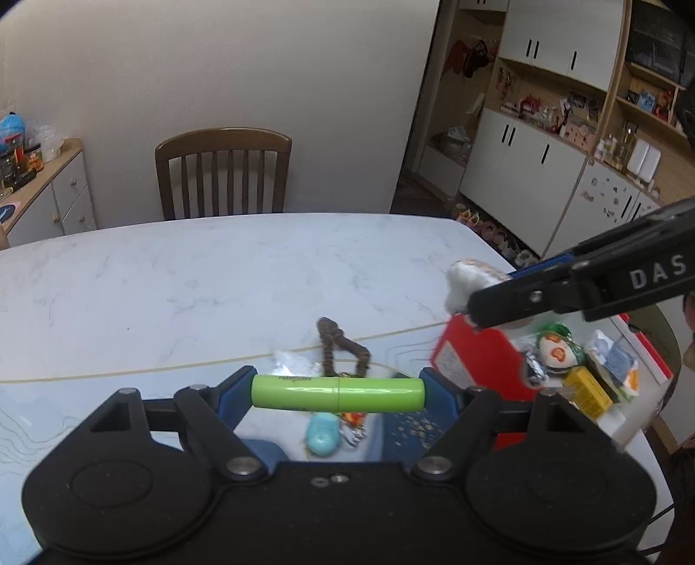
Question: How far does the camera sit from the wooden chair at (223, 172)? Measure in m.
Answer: Maybe 1.02 m.

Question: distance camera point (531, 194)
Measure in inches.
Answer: Somewhere near 76 in.

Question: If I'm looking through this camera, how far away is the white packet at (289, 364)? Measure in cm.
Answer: About 33 cm from the camera.

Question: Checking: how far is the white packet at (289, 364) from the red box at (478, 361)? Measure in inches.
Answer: That's roughly 8 in.

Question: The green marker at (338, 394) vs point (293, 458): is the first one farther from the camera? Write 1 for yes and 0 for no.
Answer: 0

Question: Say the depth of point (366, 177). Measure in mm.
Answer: Approximately 1346 mm.

